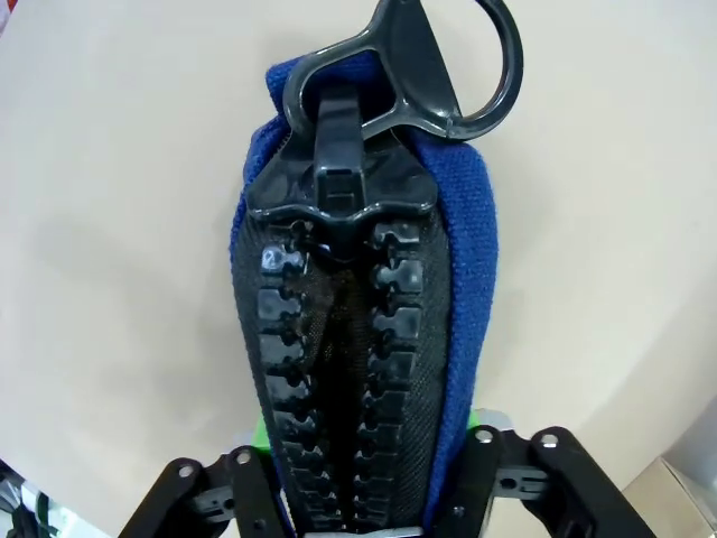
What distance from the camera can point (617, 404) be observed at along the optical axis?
20.0 centimetres

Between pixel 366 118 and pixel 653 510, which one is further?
pixel 653 510

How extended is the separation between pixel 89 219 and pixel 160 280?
0.046 meters

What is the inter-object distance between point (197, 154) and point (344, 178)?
10.9cm

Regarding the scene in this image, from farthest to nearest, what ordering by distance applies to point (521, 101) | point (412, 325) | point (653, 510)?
point (653, 510) > point (521, 101) > point (412, 325)

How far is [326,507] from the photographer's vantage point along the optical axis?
0.085m

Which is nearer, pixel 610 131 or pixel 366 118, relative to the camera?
pixel 366 118

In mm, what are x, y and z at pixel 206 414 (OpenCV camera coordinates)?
(-80, 73, 192)

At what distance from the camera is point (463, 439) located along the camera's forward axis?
96mm

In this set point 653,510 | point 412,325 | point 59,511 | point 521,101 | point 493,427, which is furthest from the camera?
point 59,511

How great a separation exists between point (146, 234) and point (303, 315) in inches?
4.91

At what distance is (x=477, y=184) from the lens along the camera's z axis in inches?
3.16

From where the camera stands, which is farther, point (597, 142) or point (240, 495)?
point (597, 142)

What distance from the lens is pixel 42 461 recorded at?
0.213 metres

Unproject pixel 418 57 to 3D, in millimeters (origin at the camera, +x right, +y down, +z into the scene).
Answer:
(12, -45, 76)

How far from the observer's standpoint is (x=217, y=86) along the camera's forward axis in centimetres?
14.1

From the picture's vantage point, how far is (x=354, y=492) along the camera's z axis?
85 millimetres

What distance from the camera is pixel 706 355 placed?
0.193m

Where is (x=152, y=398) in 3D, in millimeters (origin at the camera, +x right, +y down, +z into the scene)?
(-110, 66, 189)

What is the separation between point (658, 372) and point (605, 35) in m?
0.190

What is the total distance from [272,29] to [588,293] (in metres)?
0.181

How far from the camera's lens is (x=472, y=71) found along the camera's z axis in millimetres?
141

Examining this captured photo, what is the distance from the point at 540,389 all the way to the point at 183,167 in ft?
0.658
